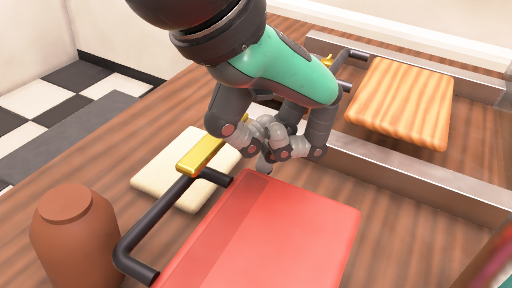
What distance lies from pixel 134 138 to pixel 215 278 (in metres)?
0.317

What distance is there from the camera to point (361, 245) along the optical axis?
16.66 inches

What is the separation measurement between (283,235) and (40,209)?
19.9cm

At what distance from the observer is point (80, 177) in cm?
46.7

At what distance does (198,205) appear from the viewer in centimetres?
43.4

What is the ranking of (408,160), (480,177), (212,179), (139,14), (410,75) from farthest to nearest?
(410,75)
(480,177)
(408,160)
(212,179)
(139,14)

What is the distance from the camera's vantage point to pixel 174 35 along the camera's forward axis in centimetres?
22.1

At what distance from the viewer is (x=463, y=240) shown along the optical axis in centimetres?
44.2

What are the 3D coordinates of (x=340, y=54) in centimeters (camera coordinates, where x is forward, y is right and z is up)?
(60.3, 14.1, 14.9)

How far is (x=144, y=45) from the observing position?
2014mm

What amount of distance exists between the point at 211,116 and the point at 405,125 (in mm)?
304

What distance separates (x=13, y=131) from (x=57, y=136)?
22.2cm

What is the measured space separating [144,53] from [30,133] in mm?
718

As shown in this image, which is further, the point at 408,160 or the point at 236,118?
the point at 408,160

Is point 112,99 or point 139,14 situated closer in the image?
point 139,14

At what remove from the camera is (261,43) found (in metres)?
0.231

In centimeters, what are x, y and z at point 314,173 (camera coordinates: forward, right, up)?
(51.0, 8.3, -4.2)

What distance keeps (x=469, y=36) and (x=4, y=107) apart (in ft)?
7.088

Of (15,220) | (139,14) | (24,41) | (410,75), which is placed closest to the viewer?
(139,14)

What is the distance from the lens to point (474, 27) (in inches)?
50.03

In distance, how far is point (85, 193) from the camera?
11.98 inches

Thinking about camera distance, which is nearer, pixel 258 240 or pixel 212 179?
pixel 258 240

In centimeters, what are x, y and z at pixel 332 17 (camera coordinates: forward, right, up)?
(128.0, 27.1, 44.8)
